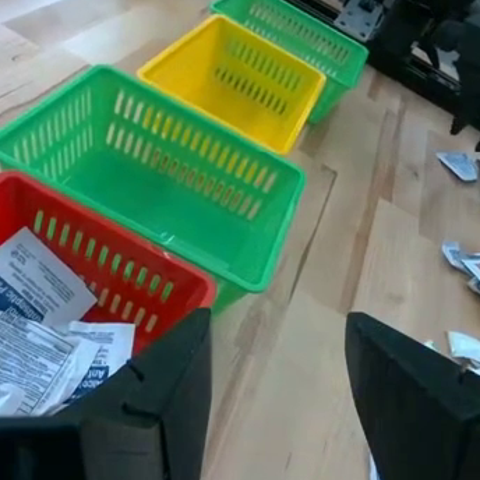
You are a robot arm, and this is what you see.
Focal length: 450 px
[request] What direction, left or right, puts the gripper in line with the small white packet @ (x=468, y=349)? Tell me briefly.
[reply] Hmm, right.
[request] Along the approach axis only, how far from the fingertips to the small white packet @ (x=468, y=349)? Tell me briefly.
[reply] 18.6 cm forward.
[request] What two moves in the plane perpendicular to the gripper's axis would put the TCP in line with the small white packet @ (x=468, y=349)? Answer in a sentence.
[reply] The gripper should go 15.1 cm right and 12.3 cm down.
